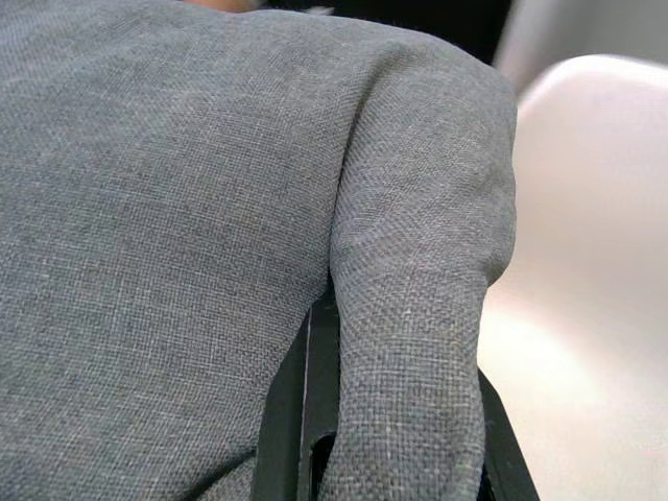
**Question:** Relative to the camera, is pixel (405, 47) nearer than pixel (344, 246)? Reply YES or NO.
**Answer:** NO.

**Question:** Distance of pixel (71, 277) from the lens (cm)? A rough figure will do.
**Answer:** Approximately 8 centimeters.

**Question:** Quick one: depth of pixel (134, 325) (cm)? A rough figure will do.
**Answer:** Approximately 8 centimeters.

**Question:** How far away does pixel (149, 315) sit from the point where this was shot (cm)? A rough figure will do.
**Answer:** Approximately 8 centimeters.

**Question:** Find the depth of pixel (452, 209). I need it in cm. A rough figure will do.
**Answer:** Approximately 9 centimeters.

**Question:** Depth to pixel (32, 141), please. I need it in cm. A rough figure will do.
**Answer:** Approximately 9 centimeters.

